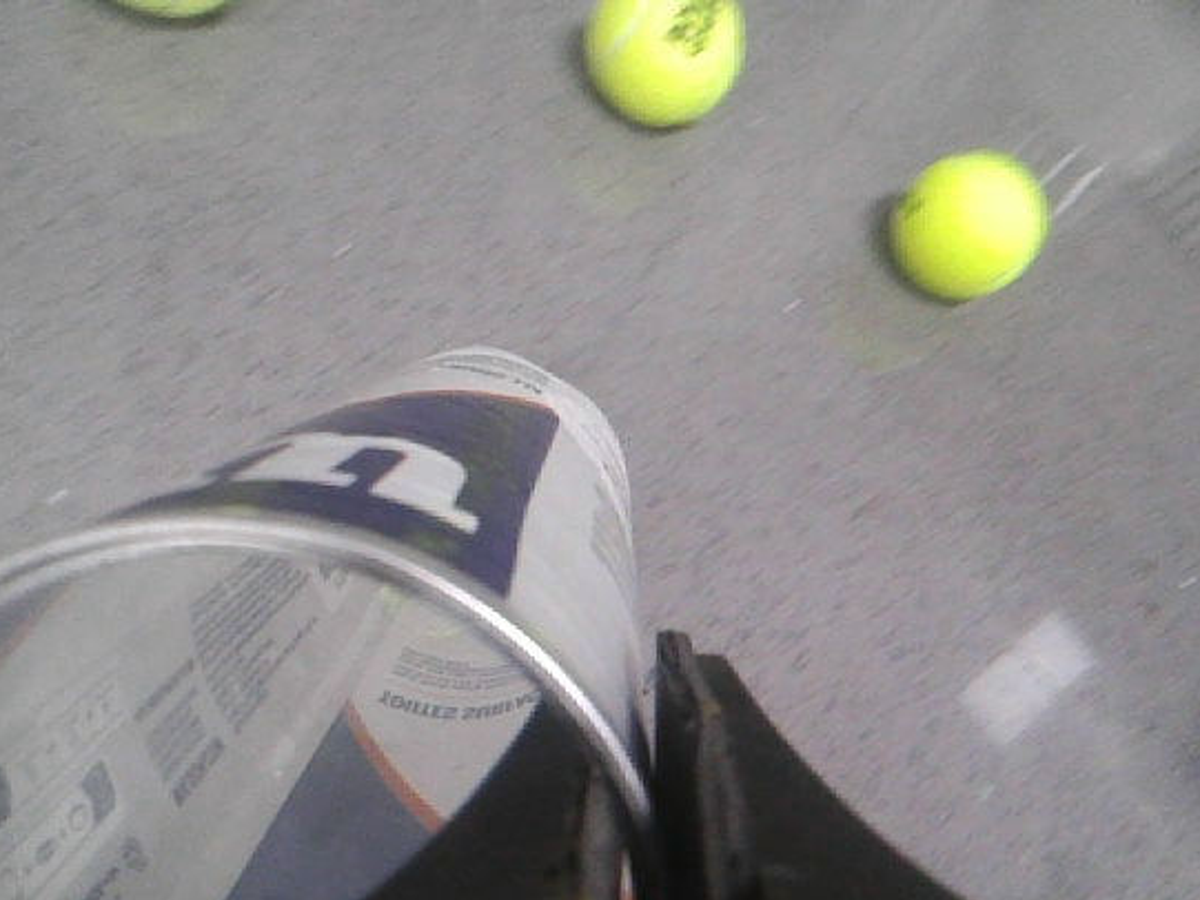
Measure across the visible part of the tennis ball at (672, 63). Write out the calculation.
Actual size ~ 6.6 cm
Edges: (586, 63), (741, 63)
Size in pixels = 741 - 586 = 155 px
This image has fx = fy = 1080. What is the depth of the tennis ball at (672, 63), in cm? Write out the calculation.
Depth = focal length * actual size / size in pixels = 1080 * 6.6 / 155 = 46.0 cm
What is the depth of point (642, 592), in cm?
37.3
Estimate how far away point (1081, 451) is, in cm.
49.7
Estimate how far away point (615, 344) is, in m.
0.416
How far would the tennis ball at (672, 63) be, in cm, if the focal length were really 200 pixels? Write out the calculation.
Depth = focal length * actual size / size in pixels = 200 * 6.6 / 155 = 8.5 cm
